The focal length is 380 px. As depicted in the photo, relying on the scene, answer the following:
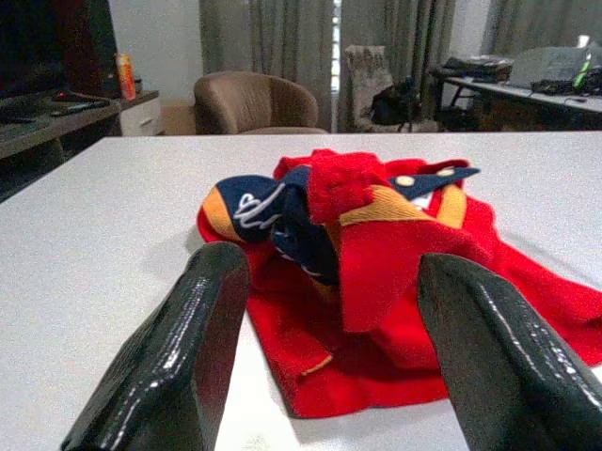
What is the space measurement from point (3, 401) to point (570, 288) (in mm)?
397

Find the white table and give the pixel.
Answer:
[85,244]

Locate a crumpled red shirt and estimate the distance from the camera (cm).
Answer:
[376, 272], 19.4 cm

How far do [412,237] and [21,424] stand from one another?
0.780ft

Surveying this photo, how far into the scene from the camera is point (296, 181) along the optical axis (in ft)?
0.81

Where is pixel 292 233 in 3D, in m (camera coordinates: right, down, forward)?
(-0.008, 0.006, 0.254)

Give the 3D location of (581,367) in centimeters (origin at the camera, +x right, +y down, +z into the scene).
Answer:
(4.4, 2.3, 6.1)

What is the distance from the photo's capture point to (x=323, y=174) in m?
0.22

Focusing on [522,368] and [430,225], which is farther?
[430,225]

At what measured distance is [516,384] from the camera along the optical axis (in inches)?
2.39

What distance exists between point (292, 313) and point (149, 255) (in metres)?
0.18

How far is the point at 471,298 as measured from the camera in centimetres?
7.5

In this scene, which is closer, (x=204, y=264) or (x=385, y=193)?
(x=204, y=264)

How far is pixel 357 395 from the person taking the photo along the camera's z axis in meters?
0.22

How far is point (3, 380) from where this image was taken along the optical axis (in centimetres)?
23.9

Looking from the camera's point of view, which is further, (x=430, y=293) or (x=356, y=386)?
(x=356, y=386)

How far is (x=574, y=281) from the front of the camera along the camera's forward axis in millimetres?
338

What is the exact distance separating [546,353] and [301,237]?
0.19 metres

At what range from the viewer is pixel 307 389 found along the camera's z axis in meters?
0.22
